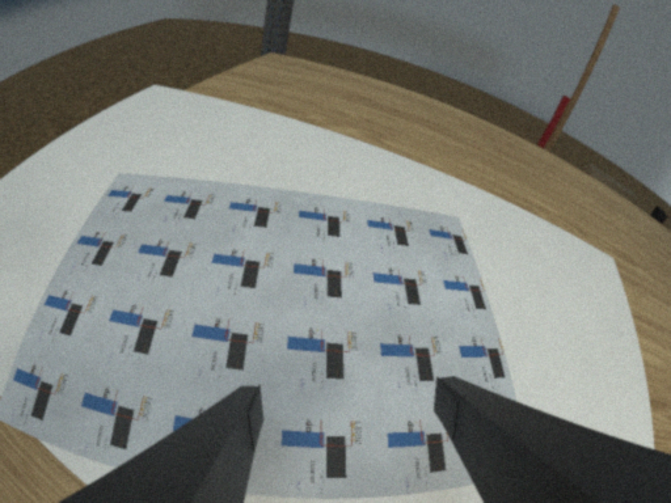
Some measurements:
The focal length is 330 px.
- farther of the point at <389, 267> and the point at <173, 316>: point at <389, 267>
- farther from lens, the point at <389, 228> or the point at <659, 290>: point at <659, 290>
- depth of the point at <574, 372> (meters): 0.188
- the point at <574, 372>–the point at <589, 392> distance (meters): 0.020
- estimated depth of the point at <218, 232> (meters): 0.214
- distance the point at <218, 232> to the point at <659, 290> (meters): 0.518
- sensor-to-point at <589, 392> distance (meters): 0.177
